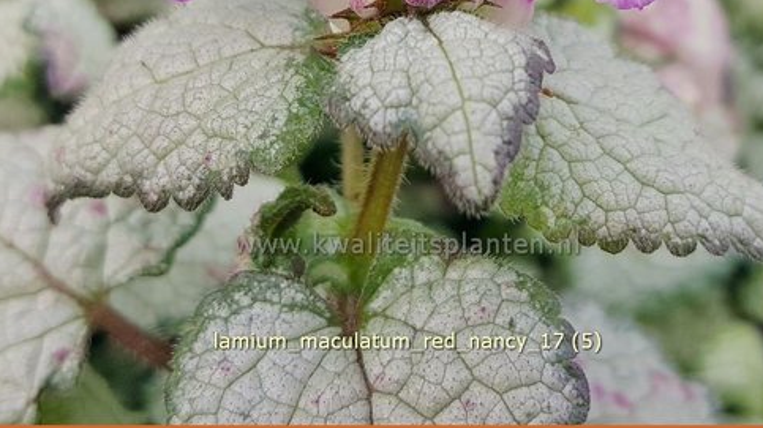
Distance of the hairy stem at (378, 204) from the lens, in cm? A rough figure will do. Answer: 12
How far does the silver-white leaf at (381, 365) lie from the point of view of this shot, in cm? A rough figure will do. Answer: 12
